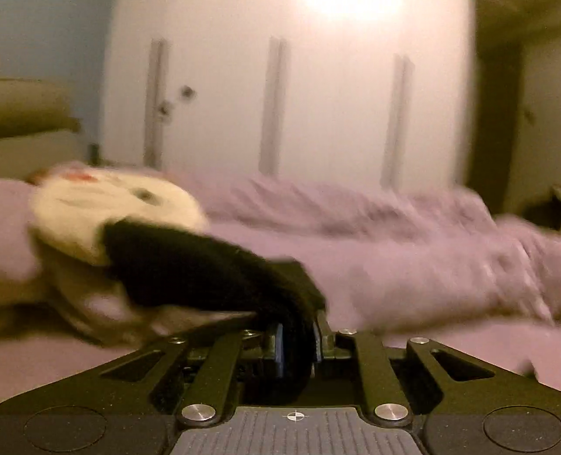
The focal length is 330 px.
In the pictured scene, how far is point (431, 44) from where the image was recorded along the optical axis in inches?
68.91

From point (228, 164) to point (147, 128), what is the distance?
0.626 meters

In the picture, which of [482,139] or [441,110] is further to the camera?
[482,139]

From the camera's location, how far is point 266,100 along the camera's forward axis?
1.946 meters

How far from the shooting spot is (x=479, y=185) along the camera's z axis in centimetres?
318.1

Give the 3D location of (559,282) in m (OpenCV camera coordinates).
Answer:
(0.626, 0.116, 0.533)

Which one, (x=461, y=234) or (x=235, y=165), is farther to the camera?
(x=235, y=165)

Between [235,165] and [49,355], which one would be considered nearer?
[49,355]

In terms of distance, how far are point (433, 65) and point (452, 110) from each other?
33.1 cm

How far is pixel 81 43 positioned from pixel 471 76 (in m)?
2.557

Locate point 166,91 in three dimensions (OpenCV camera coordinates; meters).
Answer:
(-0.752, -0.902, 1.943)

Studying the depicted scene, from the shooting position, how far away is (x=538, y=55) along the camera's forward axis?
195.8 cm

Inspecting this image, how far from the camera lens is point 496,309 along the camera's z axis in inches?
22.77

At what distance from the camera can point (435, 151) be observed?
195.8 cm

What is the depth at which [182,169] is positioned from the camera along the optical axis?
2081 millimetres

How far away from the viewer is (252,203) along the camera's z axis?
803 millimetres

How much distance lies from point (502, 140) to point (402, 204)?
109.53 inches

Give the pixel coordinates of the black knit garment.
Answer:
(206, 269)
